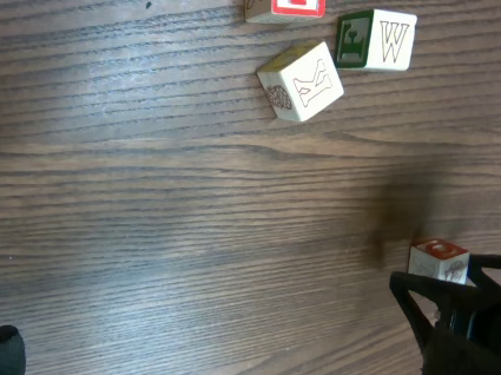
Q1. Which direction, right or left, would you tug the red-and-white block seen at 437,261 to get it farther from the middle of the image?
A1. right

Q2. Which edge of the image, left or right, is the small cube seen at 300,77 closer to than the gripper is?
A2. right

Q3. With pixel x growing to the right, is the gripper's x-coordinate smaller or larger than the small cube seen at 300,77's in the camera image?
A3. smaller

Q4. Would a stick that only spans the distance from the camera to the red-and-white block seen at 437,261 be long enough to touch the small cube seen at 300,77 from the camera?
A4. yes

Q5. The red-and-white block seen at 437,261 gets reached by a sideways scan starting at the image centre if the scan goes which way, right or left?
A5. right

